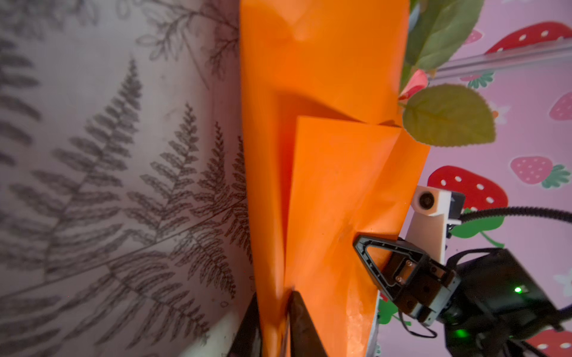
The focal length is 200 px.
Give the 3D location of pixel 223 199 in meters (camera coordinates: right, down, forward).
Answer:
(-0.024, 0.005, 0.087)

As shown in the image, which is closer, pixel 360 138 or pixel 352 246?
pixel 360 138

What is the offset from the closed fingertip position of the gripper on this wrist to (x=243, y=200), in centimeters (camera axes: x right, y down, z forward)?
(-1.6, -4.5, 0.2)

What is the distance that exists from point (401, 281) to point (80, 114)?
0.284m

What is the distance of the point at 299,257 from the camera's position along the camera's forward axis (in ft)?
0.318

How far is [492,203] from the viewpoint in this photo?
0.513 metres

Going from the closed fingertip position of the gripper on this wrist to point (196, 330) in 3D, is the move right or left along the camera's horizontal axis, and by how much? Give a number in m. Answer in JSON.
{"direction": "left", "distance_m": 0.033}

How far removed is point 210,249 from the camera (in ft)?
0.278

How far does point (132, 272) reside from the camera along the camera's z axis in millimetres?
62

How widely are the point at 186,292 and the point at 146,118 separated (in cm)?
6.0

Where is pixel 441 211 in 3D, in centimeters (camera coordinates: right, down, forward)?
(18.9, 2.6, 23.0)

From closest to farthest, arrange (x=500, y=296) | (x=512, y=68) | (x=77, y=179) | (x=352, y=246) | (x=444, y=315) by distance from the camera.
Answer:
1. (x=77, y=179)
2. (x=352, y=246)
3. (x=500, y=296)
4. (x=444, y=315)
5. (x=512, y=68)

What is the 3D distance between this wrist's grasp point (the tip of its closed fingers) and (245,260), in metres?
0.024

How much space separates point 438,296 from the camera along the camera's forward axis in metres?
0.208

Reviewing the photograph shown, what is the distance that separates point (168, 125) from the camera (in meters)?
0.065

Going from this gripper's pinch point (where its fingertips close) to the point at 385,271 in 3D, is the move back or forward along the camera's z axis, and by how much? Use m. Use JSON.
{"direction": "forward", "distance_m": 0.142}

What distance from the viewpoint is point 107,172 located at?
5.4 cm

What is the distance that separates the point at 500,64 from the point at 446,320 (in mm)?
619

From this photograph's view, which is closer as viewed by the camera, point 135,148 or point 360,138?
point 135,148

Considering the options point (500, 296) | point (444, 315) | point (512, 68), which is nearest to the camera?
point (500, 296)

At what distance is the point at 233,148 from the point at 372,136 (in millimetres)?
76

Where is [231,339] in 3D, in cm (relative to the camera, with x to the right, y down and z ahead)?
(-2.3, 7.3, 10.2)

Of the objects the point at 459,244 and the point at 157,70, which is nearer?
the point at 157,70

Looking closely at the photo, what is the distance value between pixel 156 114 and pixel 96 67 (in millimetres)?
16

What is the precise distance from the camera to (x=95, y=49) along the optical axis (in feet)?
0.162

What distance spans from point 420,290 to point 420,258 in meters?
0.032

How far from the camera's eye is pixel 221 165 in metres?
0.084
